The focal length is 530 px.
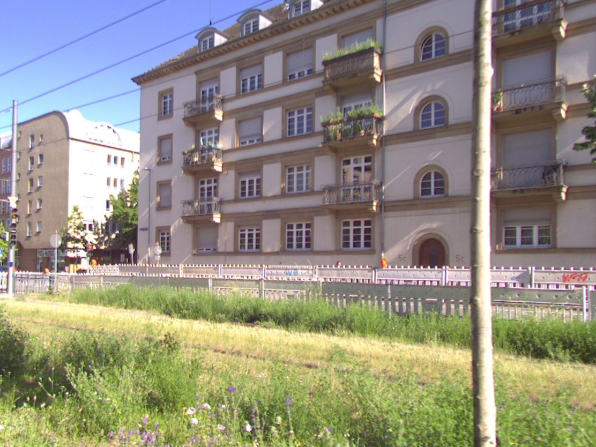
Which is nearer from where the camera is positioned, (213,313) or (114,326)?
(114,326)

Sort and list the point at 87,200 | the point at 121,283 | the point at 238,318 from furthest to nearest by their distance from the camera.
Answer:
the point at 87,200 > the point at 121,283 > the point at 238,318

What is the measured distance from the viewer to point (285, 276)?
1896 centimetres

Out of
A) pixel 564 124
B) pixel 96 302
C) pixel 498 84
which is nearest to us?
pixel 498 84

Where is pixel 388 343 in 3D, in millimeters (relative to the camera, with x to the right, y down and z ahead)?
(1730, 2282, 10594)

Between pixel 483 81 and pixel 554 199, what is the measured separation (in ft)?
72.4

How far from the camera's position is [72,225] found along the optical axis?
5198cm

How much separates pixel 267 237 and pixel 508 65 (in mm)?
28564

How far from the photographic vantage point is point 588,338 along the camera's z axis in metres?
9.65

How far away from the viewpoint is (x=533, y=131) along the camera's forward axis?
2363 centimetres

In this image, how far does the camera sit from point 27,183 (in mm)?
64454

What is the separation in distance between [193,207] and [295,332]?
2403 cm

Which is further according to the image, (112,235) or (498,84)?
(112,235)

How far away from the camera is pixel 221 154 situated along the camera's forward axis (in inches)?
1325

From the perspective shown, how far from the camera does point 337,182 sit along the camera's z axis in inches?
1128

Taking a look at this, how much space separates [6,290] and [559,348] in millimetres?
25649

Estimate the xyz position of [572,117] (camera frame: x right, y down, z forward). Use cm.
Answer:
(1061, -400, 2265)

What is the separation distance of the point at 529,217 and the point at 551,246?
54.5 inches

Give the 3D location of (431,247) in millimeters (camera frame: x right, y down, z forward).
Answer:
(6111, 1106, 25794)

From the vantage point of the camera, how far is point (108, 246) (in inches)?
2475

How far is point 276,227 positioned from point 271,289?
46.5 ft

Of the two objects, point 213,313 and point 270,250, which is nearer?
point 213,313

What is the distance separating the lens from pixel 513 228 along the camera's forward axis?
2406 cm
